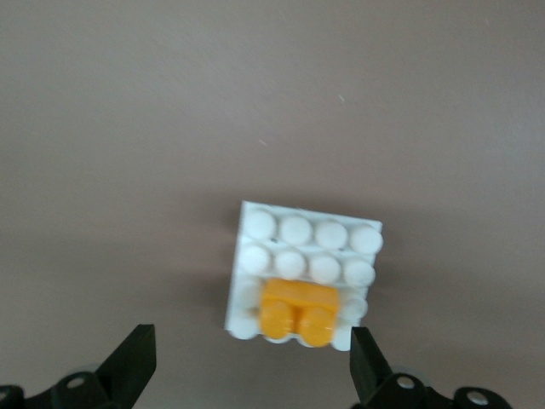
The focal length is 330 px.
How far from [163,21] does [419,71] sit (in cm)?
21.7

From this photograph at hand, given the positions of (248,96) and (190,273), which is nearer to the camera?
(248,96)

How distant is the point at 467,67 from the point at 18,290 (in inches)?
17.89

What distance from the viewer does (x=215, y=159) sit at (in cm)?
29.1

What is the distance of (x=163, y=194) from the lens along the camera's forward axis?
0.295 metres

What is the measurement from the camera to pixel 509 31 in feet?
0.912

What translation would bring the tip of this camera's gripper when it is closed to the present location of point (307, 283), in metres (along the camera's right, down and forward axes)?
(0.040, 0.006, 0.134)

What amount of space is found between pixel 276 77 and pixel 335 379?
30.3 centimetres

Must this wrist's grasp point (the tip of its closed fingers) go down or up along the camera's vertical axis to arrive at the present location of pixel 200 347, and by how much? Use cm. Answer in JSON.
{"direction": "down", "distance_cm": 7.6}

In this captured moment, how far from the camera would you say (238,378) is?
1.106 feet

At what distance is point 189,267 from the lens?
31.0 centimetres

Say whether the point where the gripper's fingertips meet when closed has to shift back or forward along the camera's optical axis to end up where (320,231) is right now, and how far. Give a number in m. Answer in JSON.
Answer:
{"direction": "forward", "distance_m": 0.120}

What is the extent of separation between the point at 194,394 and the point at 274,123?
0.933 ft

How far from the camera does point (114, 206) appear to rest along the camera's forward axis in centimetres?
29.5

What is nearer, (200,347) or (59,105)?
(59,105)

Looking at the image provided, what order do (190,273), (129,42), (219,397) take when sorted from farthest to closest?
(219,397)
(190,273)
(129,42)

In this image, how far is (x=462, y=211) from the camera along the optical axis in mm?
310

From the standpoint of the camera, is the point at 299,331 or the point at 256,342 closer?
the point at 299,331

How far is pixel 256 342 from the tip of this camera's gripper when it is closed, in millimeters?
181

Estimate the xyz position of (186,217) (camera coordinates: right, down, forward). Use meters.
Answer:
(-0.080, 0.009, 0.300)

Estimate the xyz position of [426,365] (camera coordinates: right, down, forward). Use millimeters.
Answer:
(158, 164, 343)

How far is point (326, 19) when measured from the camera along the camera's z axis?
0.269 metres

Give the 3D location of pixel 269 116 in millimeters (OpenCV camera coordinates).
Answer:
(-5, -79, 285)

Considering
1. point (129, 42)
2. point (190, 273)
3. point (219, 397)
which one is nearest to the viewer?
point (129, 42)

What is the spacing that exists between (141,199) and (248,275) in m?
0.117

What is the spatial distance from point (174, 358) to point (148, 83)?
0.854ft

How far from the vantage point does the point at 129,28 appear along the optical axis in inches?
10.43
